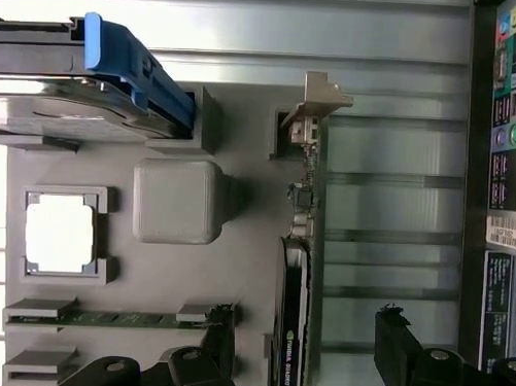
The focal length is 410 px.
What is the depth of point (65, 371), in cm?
26.4
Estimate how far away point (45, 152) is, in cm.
27.3
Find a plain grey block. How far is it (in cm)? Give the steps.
Location: (175, 201)
Edges: (180, 159), (180, 244)
Apparent size = 244 - 159 = 85 px
Physical size ~ 2.9 cm
Depth = focal length * physical size / apparent size = 410 * 2.9 / 85 = 14.0 cm
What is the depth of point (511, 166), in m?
0.24
